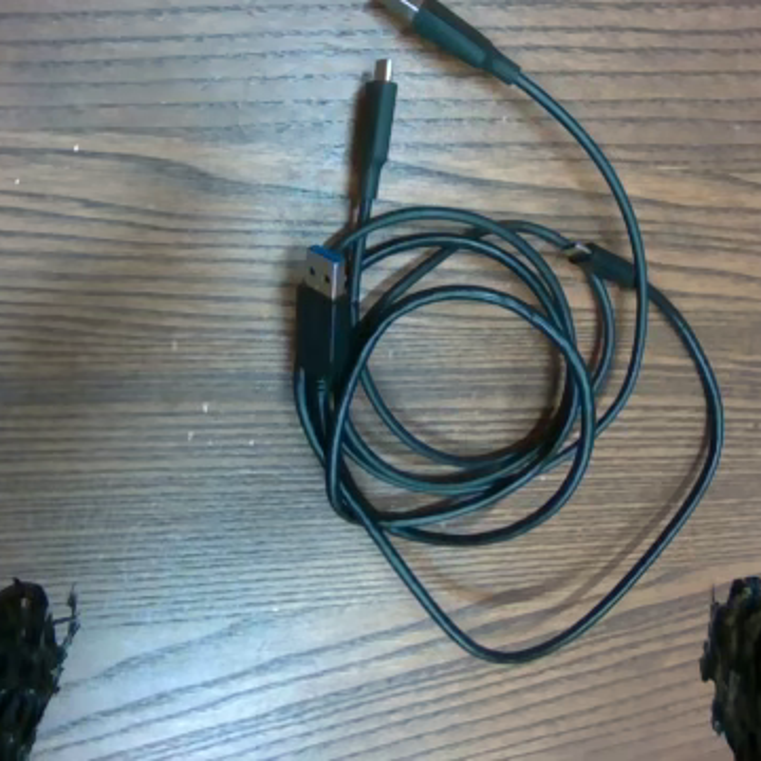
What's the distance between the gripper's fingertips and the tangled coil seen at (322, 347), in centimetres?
My estimate: 12.2 cm.
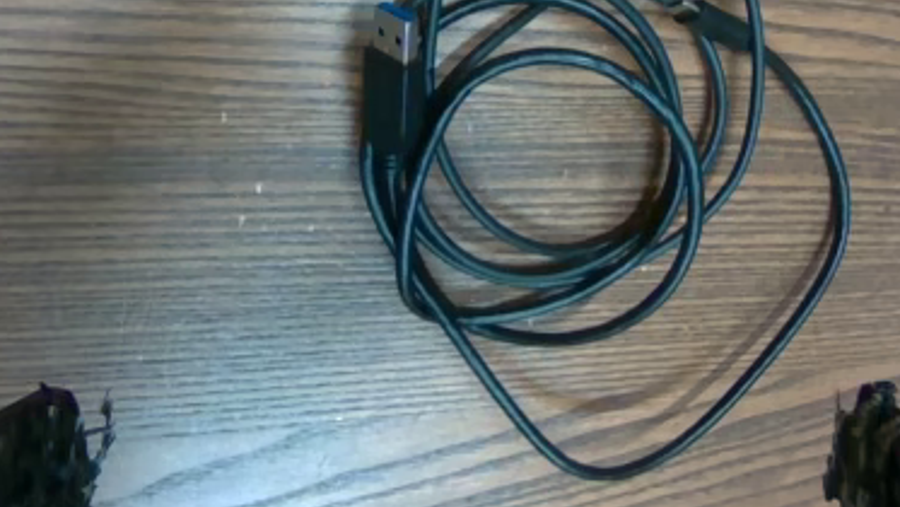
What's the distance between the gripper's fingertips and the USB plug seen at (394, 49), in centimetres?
My estimate: 12.4 cm.
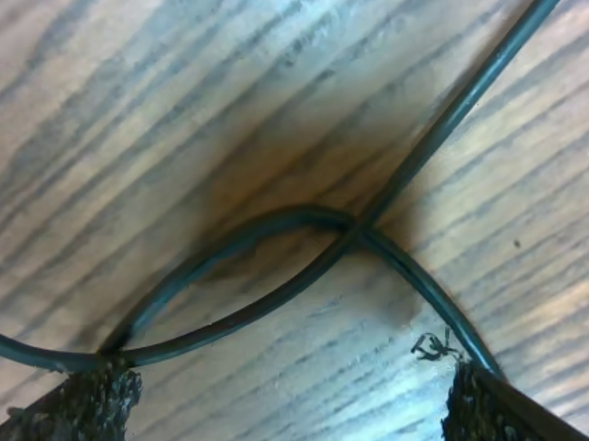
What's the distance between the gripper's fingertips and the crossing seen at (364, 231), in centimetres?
My estimate: 3.8 cm.
